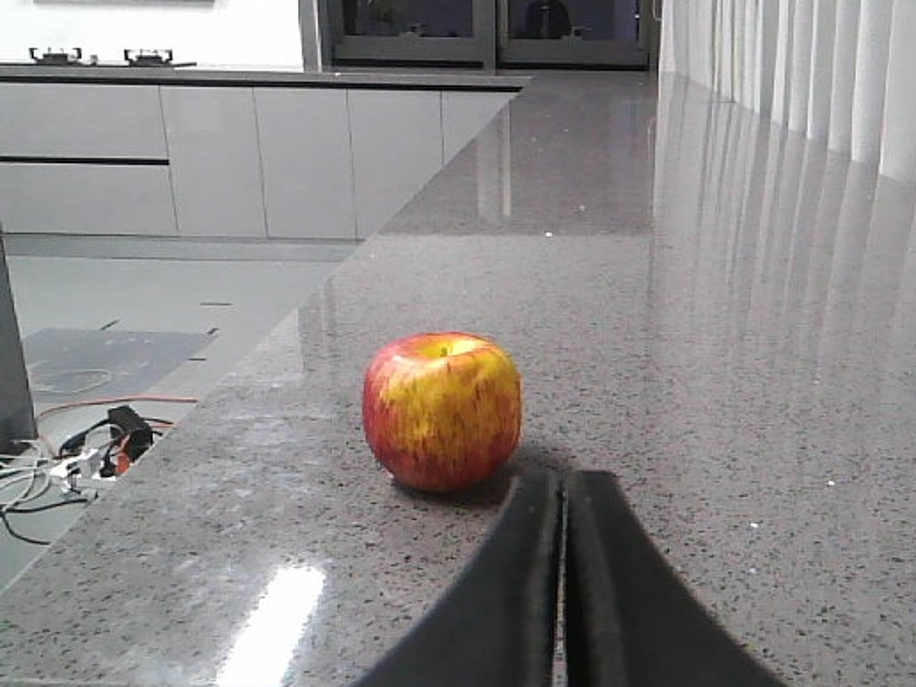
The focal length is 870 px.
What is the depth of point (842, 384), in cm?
53.3
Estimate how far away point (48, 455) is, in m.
2.241
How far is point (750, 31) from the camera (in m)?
2.142
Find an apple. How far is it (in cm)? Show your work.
Pixel: (439, 389)
Edges: (363, 411), (521, 411)
Size in pixels = 521 - 363 = 158 px
True size ~ 7.0 cm
Distance = focal length * true size / size in pixels = 870 * 7.0 / 158 = 38.5 cm
